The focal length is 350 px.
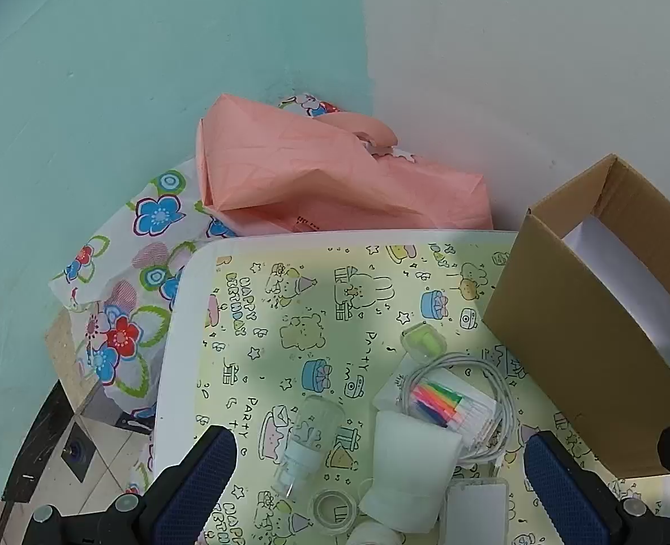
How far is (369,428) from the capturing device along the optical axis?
286 millimetres

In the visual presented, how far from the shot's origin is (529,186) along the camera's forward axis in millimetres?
378

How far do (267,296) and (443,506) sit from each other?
0.267m

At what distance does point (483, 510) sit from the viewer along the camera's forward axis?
0.232 metres

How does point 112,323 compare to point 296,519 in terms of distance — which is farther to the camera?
point 112,323

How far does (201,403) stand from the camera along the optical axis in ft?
1.029

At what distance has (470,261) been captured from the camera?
359 mm

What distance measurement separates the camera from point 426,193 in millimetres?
434

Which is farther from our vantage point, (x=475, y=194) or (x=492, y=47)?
(x=475, y=194)

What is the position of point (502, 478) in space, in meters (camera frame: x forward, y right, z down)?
(0.244, 0.148, 0.181)

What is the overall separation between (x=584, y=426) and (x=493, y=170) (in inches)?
12.60

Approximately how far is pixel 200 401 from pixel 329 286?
0.178 meters

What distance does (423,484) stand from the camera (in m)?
0.253

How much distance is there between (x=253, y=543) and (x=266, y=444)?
10.0 centimetres

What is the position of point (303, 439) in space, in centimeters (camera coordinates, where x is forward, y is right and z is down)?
(28.8, -3.1, 14.9)

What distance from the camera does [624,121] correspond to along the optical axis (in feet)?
0.773

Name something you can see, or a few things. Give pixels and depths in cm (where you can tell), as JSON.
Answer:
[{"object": "coiled white cable", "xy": [488, 387]}, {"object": "party-print counter", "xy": [273, 296], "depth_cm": 35.8}]

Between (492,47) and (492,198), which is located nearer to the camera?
(492,47)
